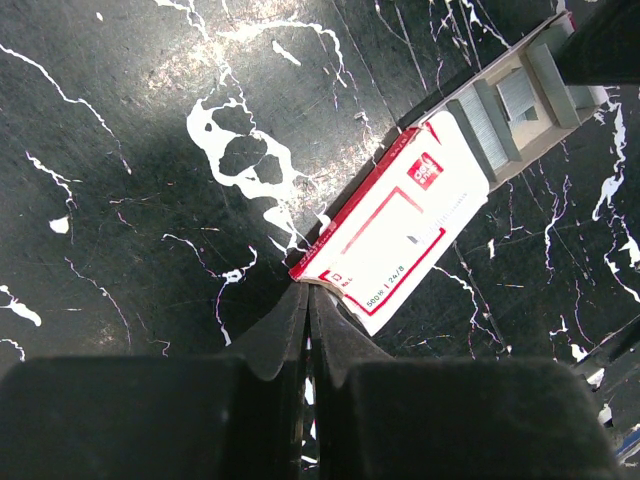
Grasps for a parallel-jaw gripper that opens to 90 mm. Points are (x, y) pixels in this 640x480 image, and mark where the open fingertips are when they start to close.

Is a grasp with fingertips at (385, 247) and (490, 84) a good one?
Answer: No

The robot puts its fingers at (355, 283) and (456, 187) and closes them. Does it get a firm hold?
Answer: No

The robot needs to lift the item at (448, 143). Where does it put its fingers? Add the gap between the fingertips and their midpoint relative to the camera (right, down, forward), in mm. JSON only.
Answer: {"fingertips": [[339, 164], [447, 261]], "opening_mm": 62, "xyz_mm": [32, -10, 149]}

